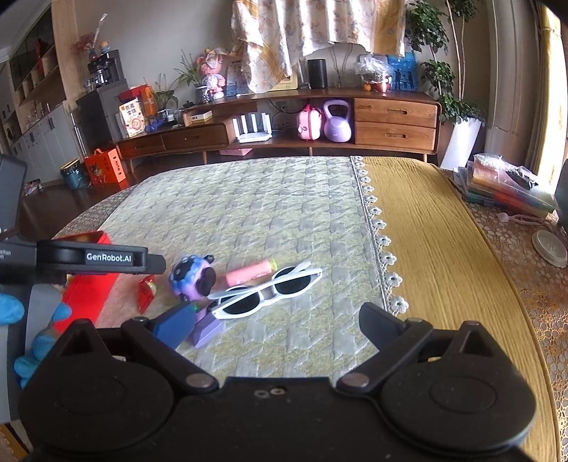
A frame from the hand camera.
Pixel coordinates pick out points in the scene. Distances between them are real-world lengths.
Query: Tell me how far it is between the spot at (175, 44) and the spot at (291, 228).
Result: Estimated: 2.17 m.
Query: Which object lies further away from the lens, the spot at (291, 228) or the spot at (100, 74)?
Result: It would be the spot at (100, 74).
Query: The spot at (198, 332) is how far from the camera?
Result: Looks like 0.24 m.
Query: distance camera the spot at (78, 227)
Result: The camera is 0.50 m from the spot at (78, 227).
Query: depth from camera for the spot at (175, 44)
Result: 1.58 m.
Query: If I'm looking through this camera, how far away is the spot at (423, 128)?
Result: The depth is 1.28 m.
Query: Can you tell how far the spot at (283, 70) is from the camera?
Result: I'd say 1.47 m.
